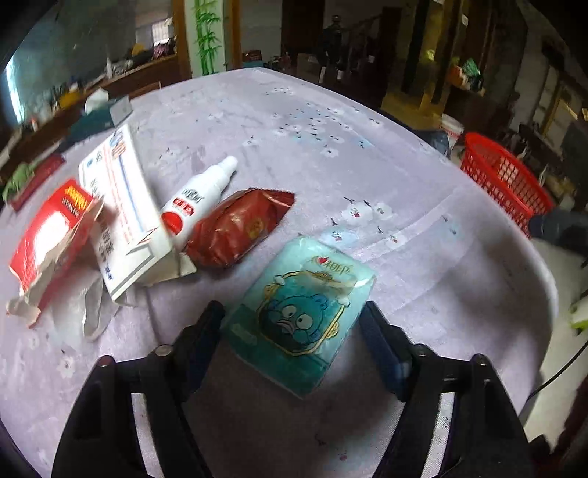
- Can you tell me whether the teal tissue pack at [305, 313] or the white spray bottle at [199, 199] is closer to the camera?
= teal tissue pack
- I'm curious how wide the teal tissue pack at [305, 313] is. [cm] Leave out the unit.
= 5.1
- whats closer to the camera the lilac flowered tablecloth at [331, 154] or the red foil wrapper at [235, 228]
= red foil wrapper
